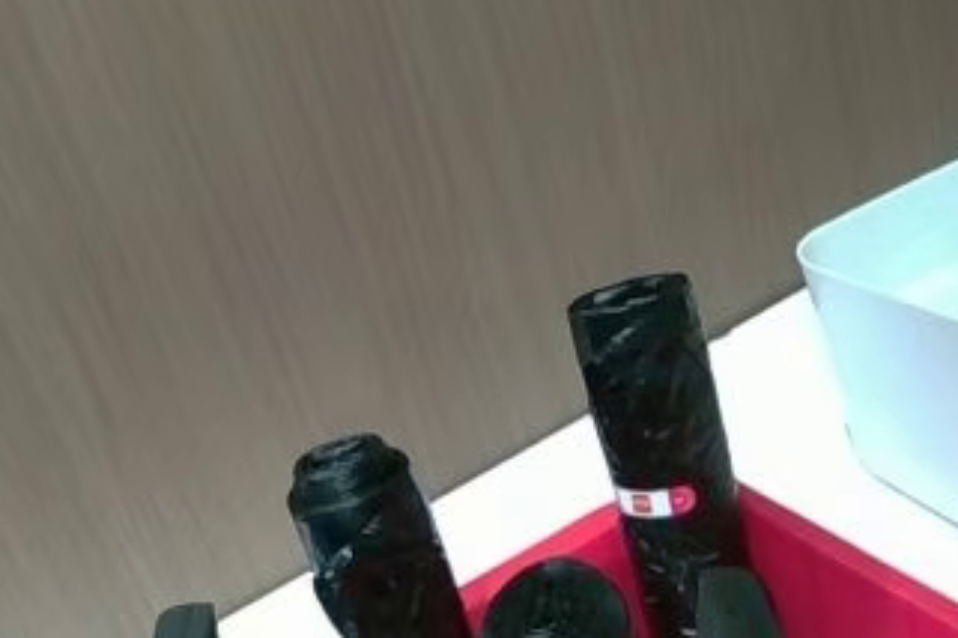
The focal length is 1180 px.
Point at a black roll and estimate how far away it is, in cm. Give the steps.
Position in the image: (634, 329)
Edge pixels: (617, 502), (732, 473)
Span in pixels = √((732 - 617)² + (502 - 473)²) = 119 px
True span ≈ 4.3 cm
Distance from the camera = focal length × true span / span in pixels = 1180 × 4.3 / 119 = 42.6 cm
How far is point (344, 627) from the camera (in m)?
0.366
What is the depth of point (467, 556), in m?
0.588
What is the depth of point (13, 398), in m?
0.526
